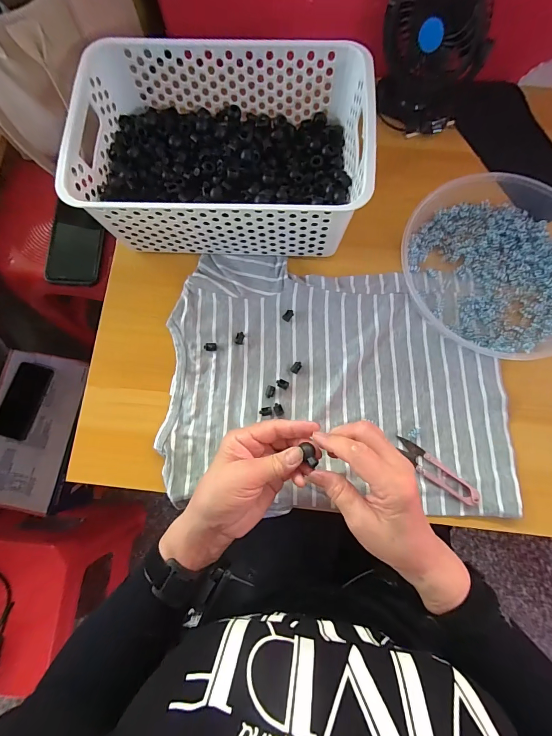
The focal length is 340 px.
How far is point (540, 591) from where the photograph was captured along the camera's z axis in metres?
0.837

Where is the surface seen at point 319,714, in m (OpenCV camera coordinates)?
(0.026, 0.210, 0.207)

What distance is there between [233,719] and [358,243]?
18.76 inches

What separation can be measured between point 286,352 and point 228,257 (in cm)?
14.3

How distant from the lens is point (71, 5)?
36.8cm

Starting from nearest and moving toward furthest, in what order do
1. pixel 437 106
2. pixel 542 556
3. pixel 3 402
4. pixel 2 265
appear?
pixel 437 106 → pixel 2 265 → pixel 3 402 → pixel 542 556

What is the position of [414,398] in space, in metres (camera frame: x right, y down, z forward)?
(0.160, 0.036, 0.394)

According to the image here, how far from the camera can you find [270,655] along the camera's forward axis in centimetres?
23.7

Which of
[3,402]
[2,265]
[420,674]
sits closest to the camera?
[420,674]

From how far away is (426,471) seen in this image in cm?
37.7

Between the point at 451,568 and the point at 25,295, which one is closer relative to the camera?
the point at 451,568

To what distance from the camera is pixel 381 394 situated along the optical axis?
1.303 ft

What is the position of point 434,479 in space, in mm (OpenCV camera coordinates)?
(175, 123, 375)

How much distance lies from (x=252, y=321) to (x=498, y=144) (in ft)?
1.549

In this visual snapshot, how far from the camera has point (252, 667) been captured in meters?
0.227

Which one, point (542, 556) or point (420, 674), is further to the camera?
point (542, 556)

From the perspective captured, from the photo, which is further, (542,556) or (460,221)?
(542,556)

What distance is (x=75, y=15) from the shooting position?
0.376m

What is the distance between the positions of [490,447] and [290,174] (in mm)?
394

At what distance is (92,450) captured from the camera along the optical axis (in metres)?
0.413

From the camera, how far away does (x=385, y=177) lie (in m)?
0.471

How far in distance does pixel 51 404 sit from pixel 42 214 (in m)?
0.403

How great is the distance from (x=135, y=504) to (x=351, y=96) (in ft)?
3.010
